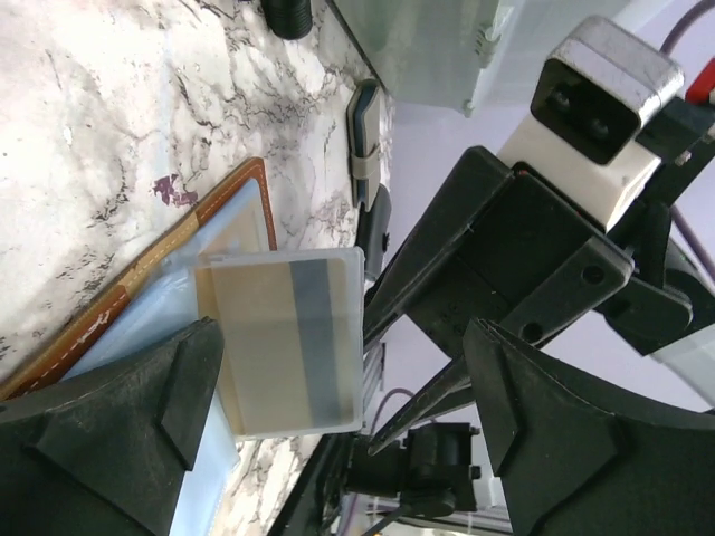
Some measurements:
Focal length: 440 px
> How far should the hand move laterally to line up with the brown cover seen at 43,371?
Left by 6.7 centimeters.
